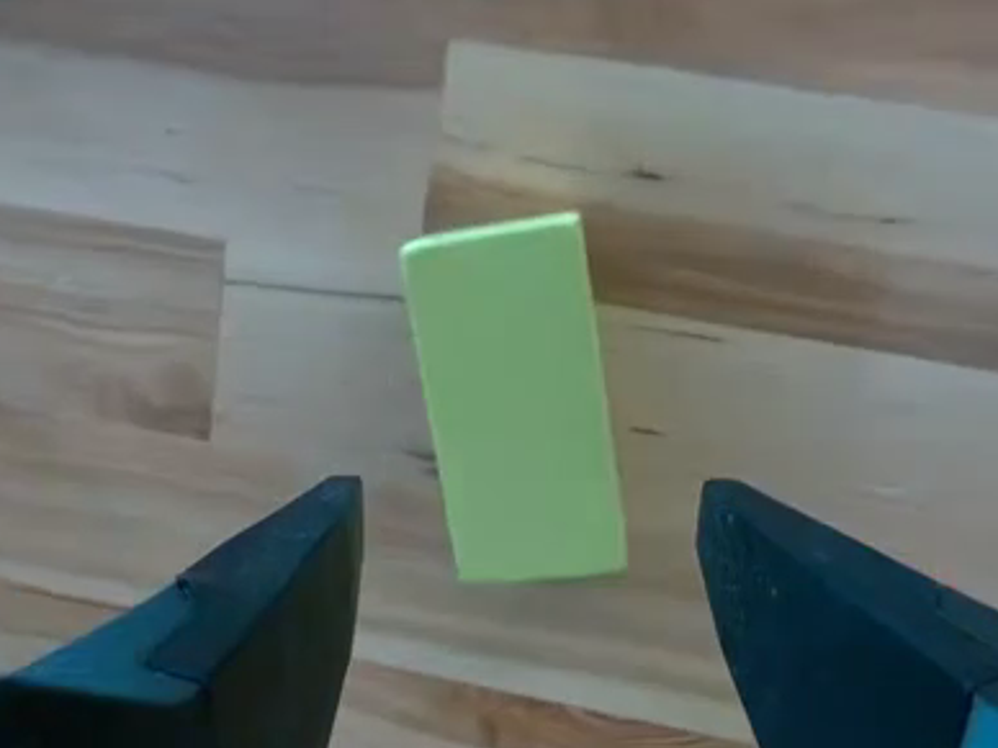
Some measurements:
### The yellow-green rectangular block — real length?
6.3 cm or so.

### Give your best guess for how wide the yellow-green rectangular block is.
Maybe 3.1 cm.

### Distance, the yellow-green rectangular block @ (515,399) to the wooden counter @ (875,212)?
Estimated: 7.5 cm.

